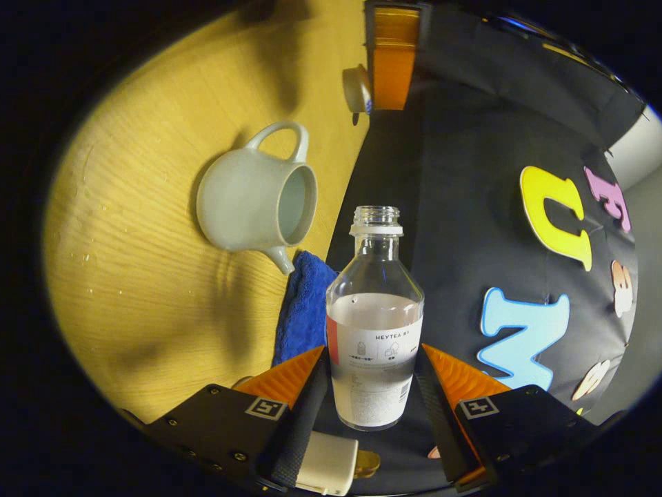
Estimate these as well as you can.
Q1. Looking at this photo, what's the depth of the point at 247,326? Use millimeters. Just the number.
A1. 206

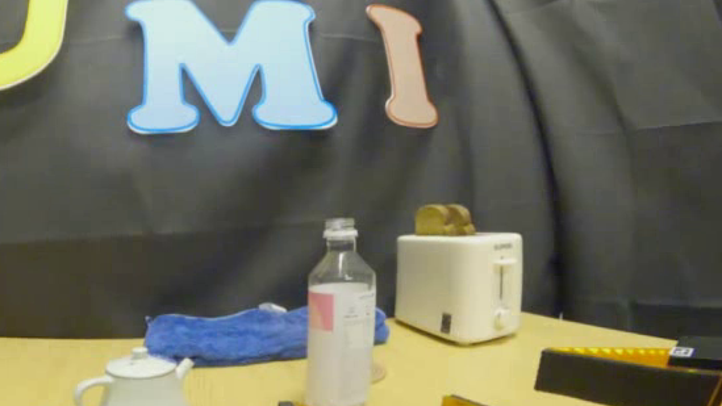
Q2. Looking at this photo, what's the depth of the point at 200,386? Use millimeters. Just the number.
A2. 407

